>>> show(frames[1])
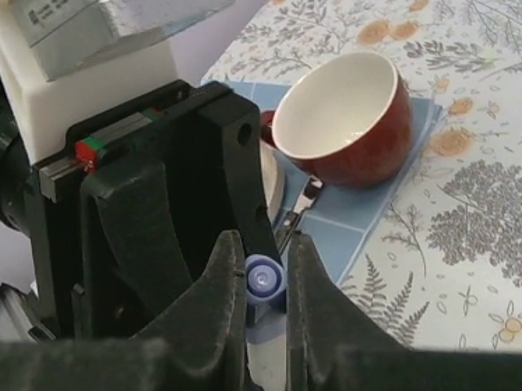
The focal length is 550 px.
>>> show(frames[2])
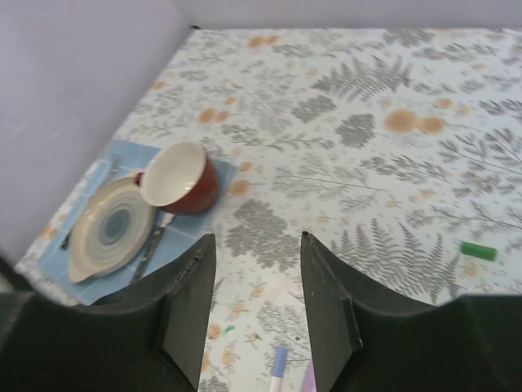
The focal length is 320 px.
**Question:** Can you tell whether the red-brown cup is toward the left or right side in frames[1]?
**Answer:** right

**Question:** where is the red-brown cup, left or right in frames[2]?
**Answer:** left

